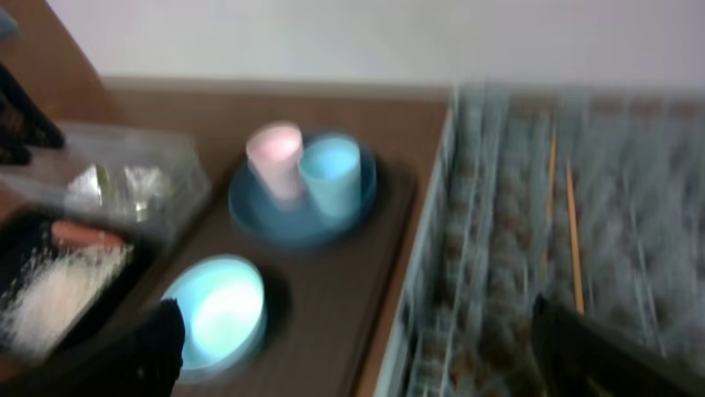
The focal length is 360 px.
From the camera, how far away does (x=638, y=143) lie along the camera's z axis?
42.8 centimetres

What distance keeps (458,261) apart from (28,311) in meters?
0.546

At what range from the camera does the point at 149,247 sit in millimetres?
485

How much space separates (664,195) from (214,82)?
838mm

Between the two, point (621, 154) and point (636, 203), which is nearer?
point (636, 203)

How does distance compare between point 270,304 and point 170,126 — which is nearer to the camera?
point 270,304

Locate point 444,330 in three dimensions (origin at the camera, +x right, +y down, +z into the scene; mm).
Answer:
(94, 132, 352)

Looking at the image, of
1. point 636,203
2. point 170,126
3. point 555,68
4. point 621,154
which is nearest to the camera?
point 636,203

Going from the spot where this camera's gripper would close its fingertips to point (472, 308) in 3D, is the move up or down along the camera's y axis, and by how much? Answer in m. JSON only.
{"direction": "down", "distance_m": 0.077}

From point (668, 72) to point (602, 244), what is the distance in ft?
1.098

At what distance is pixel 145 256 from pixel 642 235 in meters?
0.598

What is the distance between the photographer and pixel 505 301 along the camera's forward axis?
35.5 centimetres

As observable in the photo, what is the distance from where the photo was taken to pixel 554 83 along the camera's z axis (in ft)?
1.917

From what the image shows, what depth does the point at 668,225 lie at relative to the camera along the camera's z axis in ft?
1.246

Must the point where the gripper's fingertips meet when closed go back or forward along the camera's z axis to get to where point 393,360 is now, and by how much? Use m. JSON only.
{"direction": "forward", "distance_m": 0.164}

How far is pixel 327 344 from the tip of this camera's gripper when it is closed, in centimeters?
30.0

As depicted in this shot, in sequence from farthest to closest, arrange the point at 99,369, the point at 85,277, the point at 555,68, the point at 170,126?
the point at 170,126 > the point at 555,68 > the point at 85,277 > the point at 99,369

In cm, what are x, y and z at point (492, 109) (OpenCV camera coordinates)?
(19.5, -11.8, 48.5)

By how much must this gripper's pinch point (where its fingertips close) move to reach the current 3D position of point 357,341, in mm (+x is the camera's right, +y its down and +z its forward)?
(9, 113, 271)

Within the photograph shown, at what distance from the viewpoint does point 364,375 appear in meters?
0.343

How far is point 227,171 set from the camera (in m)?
0.584

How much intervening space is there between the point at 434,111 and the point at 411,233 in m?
0.263

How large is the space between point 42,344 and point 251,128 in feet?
1.425

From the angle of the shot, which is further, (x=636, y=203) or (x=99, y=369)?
(x=636, y=203)

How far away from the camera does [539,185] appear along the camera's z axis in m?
0.443

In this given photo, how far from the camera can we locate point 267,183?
19.37 inches

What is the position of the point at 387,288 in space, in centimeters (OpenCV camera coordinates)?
(4.3, 10.2, 40.1)
